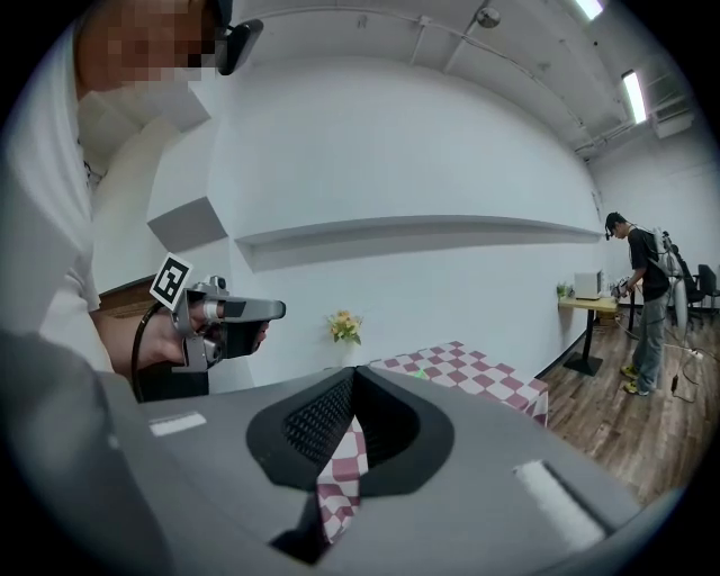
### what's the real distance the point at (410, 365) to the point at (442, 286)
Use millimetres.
492 millimetres

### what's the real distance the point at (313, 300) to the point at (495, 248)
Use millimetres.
1269 millimetres

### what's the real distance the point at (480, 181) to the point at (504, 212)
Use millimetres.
246 millimetres

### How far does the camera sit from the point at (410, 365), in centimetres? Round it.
80 centimetres

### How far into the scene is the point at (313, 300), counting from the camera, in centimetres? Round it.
88 centimetres

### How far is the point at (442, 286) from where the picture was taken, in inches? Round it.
38 inches

